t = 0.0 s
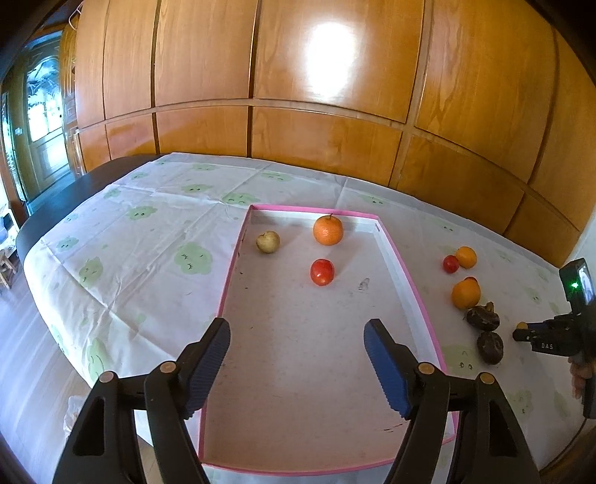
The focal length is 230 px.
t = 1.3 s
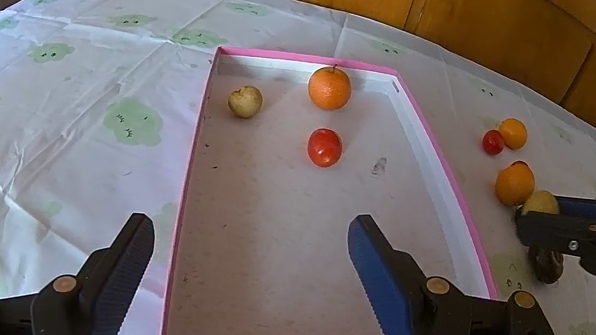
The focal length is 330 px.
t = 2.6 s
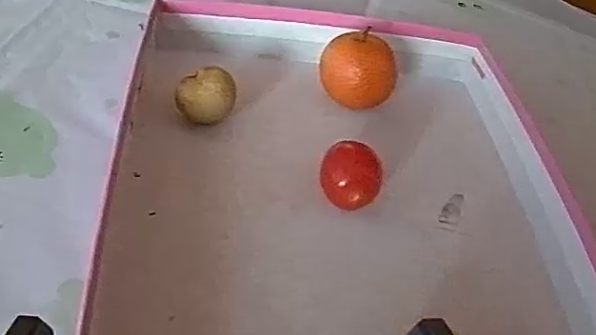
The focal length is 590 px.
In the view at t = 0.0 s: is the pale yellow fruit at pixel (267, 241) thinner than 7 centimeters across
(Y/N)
Y

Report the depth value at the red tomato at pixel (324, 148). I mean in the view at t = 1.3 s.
Its depth is about 22.8 centimeters.

